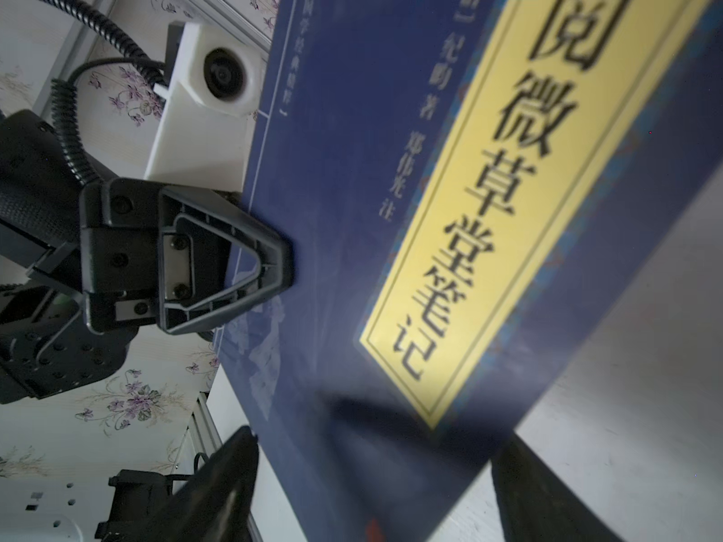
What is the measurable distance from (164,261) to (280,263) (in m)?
0.076

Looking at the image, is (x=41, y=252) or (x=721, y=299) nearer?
(x=721, y=299)

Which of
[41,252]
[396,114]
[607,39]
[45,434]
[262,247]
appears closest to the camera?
[607,39]

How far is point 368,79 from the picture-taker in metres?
0.080

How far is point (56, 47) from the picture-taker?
0.527 m

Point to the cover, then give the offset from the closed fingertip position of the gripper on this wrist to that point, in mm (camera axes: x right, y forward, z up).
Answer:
(471, 224), offset (21, -33, 59)

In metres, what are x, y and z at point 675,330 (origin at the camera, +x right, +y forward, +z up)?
(0.151, 0.144, -0.027)

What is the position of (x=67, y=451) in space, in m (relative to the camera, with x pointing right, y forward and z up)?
(-0.549, 0.572, -0.315)

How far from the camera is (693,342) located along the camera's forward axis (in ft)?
0.455

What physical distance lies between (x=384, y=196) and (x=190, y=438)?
74.8 cm

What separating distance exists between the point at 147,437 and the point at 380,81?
0.810m

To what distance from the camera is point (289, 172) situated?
0.113 m

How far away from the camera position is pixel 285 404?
128mm

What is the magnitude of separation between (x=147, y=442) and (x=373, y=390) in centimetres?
77.4

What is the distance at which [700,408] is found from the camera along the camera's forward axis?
0.132m

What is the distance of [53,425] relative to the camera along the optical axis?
0.558 meters

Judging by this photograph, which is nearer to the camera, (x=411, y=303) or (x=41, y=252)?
(x=411, y=303)

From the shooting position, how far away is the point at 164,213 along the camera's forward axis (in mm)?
149
